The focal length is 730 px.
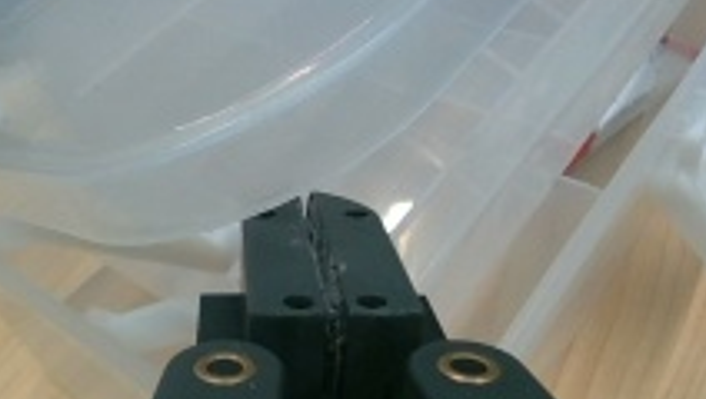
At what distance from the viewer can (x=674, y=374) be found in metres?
0.255

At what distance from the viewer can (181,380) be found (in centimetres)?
7.3

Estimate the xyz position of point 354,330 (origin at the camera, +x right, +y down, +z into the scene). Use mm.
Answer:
(0, 16, 86)

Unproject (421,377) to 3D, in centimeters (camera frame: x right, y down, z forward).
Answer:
(0.7, 1.9, 7.6)

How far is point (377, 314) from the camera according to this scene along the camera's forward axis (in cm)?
8.6

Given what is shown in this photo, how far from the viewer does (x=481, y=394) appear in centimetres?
7.4

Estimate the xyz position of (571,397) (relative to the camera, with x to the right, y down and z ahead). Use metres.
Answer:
(0.073, 0.067, 0.250)

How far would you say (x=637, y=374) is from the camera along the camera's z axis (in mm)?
256

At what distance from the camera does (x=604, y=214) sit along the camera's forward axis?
7.30 inches

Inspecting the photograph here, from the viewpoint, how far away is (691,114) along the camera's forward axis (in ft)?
0.658

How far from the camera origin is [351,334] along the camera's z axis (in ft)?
0.281

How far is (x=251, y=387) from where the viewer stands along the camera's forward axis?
73 mm
